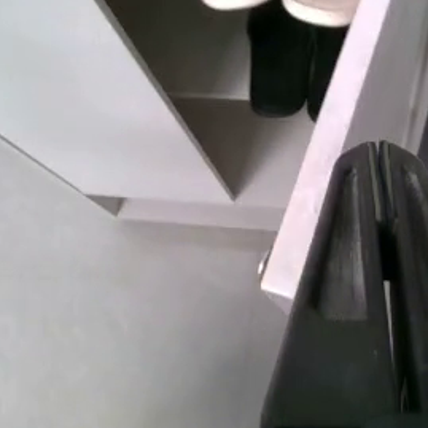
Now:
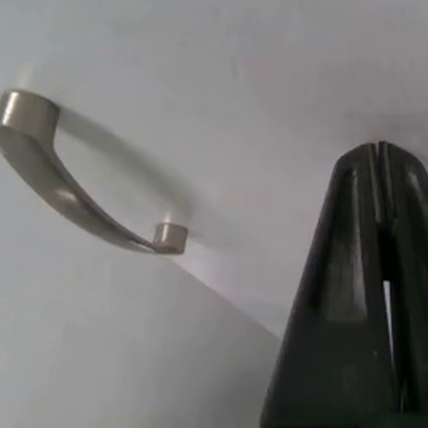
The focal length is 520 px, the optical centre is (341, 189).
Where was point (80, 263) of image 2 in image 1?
[36, 268]
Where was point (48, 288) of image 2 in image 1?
[14, 298]
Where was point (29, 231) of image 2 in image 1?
out of view
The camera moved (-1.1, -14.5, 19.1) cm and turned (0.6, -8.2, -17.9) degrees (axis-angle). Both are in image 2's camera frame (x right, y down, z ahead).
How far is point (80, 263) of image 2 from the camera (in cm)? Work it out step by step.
Match in image 1: (36, 268)
Lens distortion: small
With the camera's turn undone = (36, 268) rotated by (-0.6, 8.2, 17.9) degrees = (118, 188)
Shift in y = 188 - 263 = -75 px
Pixels from centre = 188 - 189 = -1 px
Depth = (focal length × move down - pixels from centre × move ahead) / shift = (520 × (-14.5) - (-1) × 19.1) / (-75) = (-7540 - (-19.1)) / (-75) = -7520.9 / (-75) = 100.3 cm
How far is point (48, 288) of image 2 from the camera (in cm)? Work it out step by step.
Match in image 1: (14, 298)
Lens distortion: small
With the camera's turn undone = (14, 298) rotated by (-0.6, 8.2, 17.9) degrees = (92, 208)
Shift in y = 208 - 288 = -80 px
Pixels from centre = 208 - 189 = 19 px
Depth = (focal length × move down - pixels from centre × move ahead) / shift = (520 × (-14.5) - 19 × 19.1) / (-80) = (-7540 - 362.9) / (-80) = -7902.9 / (-80) = 98.8 cm
